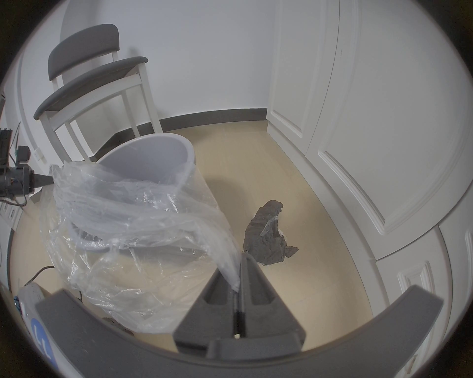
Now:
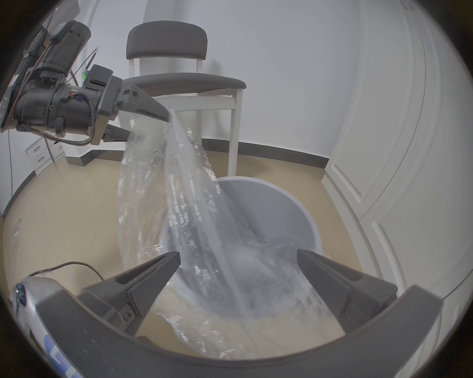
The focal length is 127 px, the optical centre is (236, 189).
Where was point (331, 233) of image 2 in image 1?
[279, 175]
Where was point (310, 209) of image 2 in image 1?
[253, 158]
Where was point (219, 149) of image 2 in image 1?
hidden
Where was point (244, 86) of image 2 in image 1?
[145, 60]
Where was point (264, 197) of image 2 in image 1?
[163, 148]
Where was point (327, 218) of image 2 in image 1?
[273, 162]
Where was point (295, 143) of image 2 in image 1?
[232, 101]
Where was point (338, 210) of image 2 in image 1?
[286, 153]
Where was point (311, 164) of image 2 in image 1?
[254, 119]
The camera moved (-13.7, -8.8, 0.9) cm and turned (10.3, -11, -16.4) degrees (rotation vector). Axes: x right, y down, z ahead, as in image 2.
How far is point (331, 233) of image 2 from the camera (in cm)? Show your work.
In image 1: (279, 175)
Lens distortion: too large to triangulate
Depth ≈ 43.5 cm
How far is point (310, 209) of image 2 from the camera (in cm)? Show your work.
In image 1: (253, 158)
Lens distortion: too large to triangulate
Depth ≈ 53.4 cm
